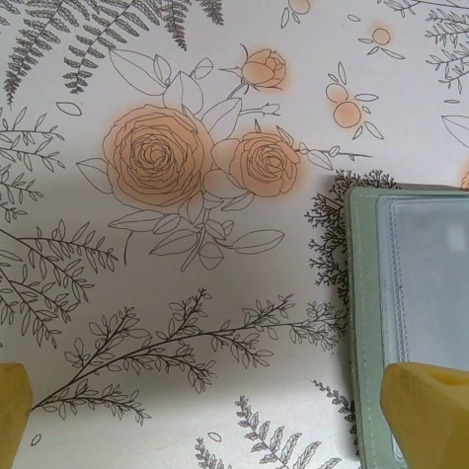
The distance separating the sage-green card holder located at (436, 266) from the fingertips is 0.103 metres.
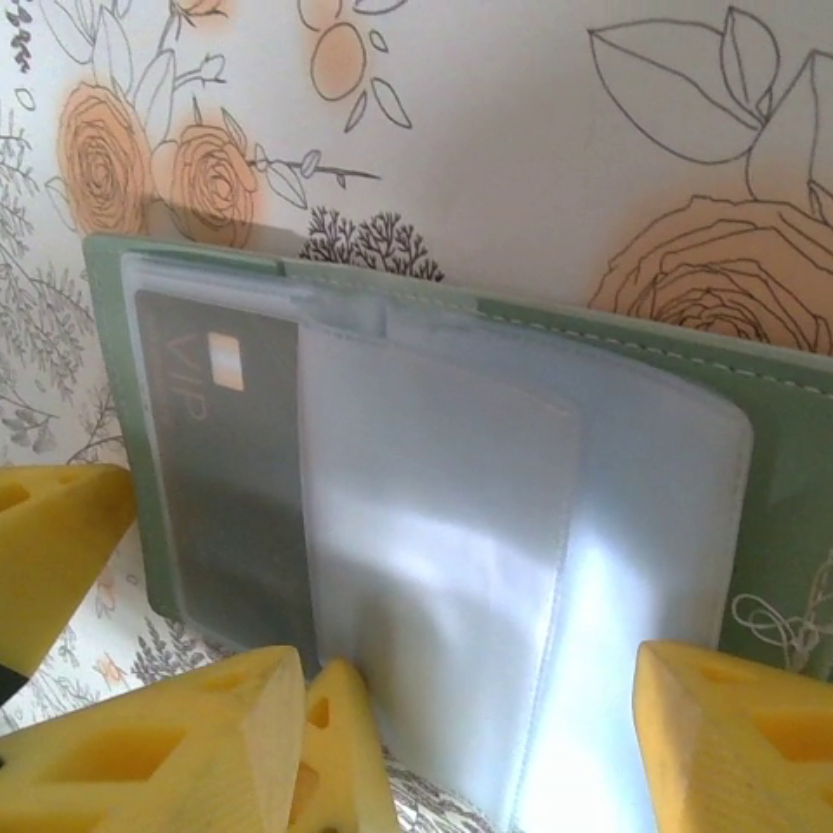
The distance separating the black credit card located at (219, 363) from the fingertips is 0.079 metres.
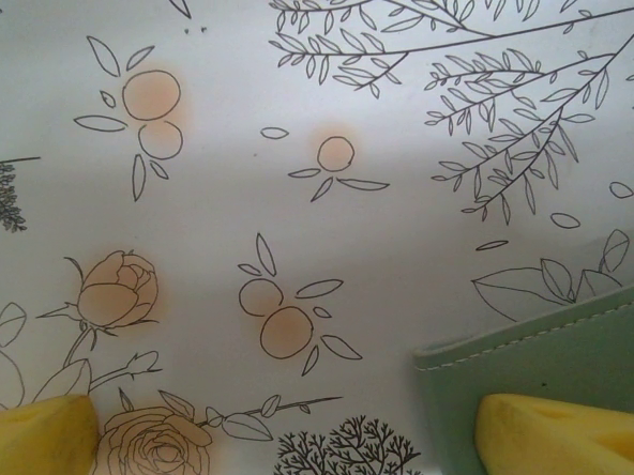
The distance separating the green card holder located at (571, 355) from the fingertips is 0.059 metres.
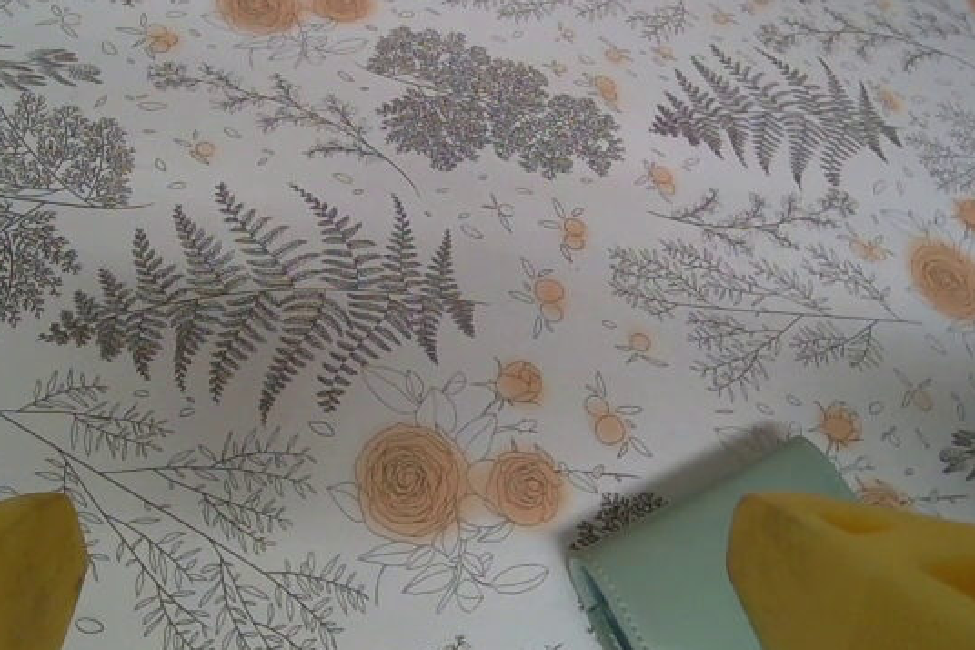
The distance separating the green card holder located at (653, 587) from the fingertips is 0.166 metres.
